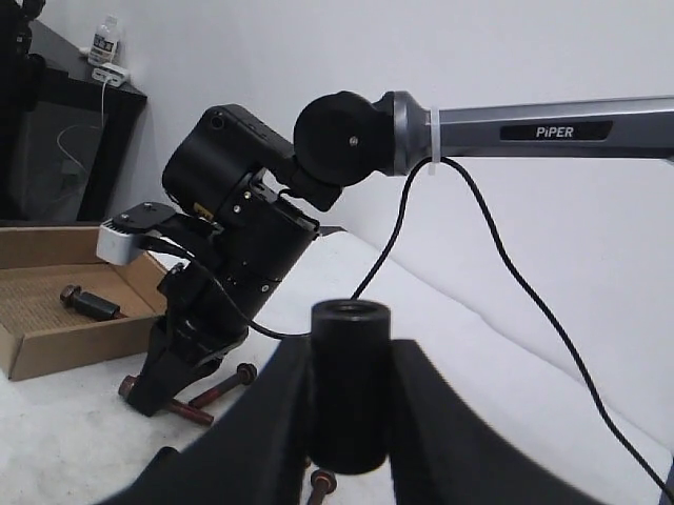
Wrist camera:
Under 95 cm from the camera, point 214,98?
No
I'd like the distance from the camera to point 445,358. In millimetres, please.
Approx. 669 mm
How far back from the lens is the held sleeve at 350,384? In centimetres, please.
Approx. 10.4 cm
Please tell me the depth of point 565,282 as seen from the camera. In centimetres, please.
Approx. 74.5 cm
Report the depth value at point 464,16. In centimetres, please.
Approx. 78.5 cm
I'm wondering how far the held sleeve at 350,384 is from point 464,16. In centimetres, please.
Approx. 78.9 cm
